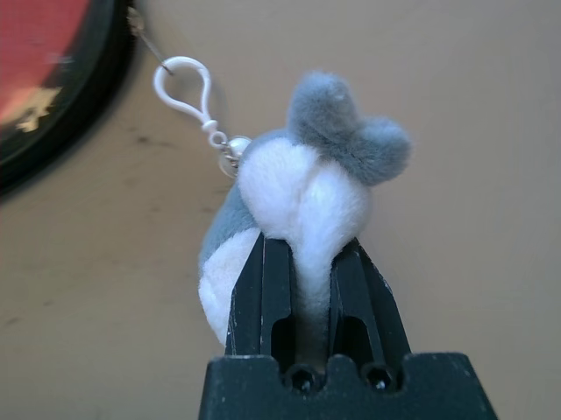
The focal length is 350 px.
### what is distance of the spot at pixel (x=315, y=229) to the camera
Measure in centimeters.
Approx. 10.1cm

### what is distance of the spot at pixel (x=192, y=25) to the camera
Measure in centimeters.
Approx. 18.8cm

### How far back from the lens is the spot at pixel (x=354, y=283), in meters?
Approx. 0.090m

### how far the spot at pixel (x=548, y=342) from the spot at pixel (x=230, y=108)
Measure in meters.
Approx. 0.273m

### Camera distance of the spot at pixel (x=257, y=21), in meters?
Approx. 0.198m

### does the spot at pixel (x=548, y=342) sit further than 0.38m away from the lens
No

